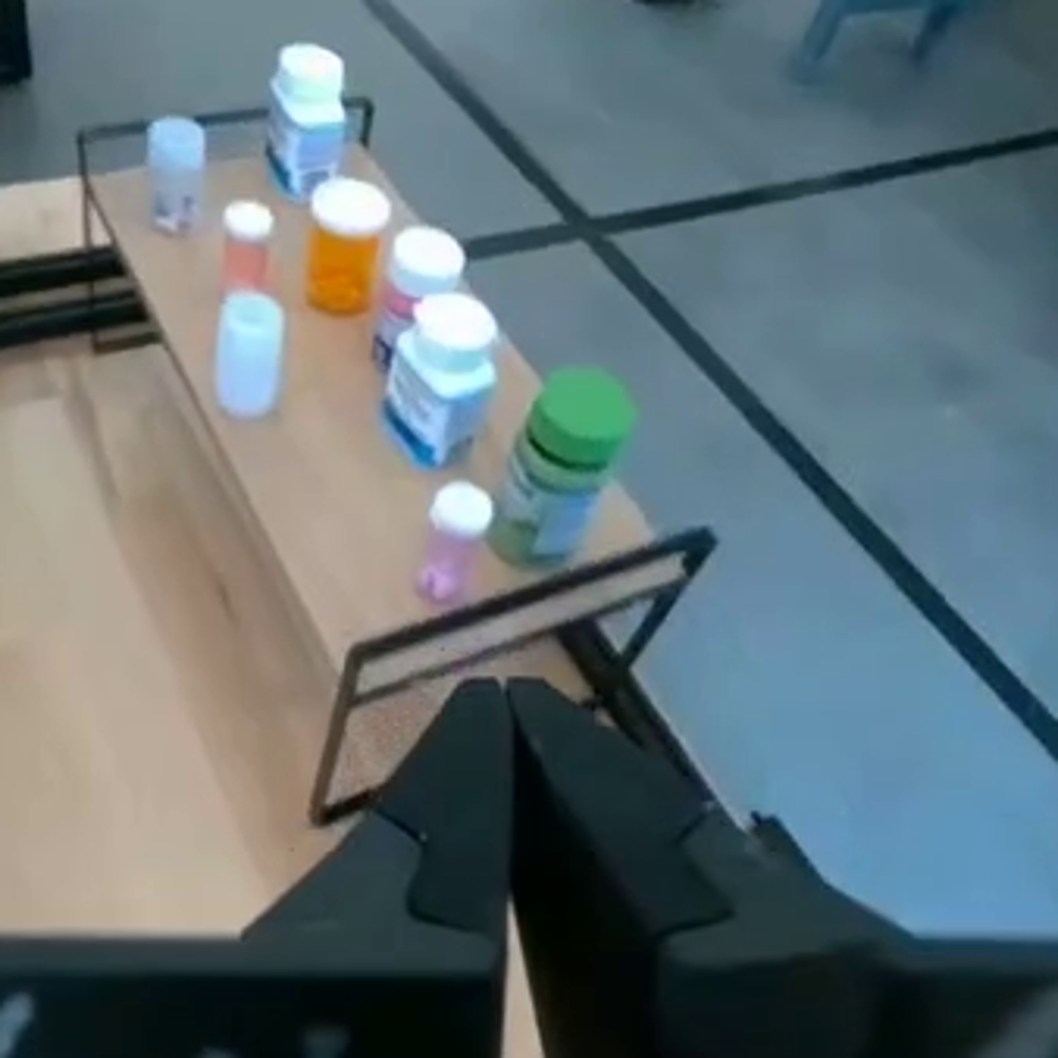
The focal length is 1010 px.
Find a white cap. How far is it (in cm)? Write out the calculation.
Position in the image: (349, 205)
Edges: (311, 208), (389, 208)
Size in pixels = 389 - 311 = 78 px
Physical size ≈ 4.4 cm
Distance from the camera = focal length · physical size / size in pixels = 1010 · 4.4 / 78 = 57.0 cm
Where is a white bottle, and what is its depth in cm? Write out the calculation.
Position in the image: (439, 377)
Edges: (416, 460), (467, 295)
Size in pixels = √((467 - 416)² + (460 - 295)²) = 173 px
Physical size ≈ 8.9 cm
Distance from the camera = focal length · physical size / size in pixels = 1010 · 8.9 / 173 = 52.0 cm
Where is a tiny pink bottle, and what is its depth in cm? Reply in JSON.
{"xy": [461, 511], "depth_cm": 44.6}
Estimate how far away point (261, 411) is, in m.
0.545
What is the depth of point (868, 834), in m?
1.476
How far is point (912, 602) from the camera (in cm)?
175.8
